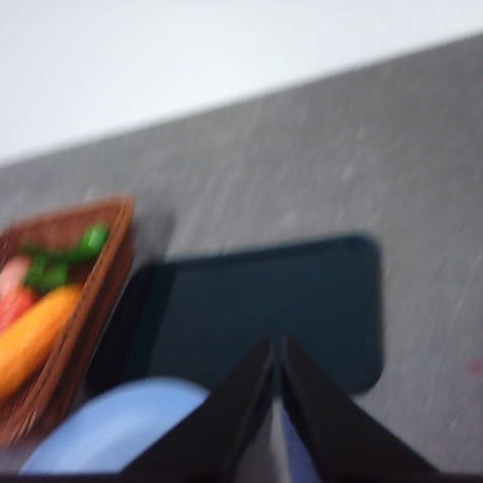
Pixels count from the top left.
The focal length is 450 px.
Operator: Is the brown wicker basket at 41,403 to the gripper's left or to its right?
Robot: Left
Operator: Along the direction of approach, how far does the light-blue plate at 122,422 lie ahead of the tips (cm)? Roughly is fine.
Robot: 18 cm
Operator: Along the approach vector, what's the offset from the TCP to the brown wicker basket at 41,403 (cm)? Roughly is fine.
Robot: 17 cm
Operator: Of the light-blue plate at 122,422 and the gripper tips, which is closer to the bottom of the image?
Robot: The light-blue plate at 122,422
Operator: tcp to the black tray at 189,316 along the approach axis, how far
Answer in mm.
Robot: 273 mm
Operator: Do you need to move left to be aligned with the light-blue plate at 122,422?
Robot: Yes
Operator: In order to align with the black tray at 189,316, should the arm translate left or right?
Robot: Left
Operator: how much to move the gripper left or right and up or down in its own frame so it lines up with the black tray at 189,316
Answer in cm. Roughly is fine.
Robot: Left: 8 cm and down: 15 cm
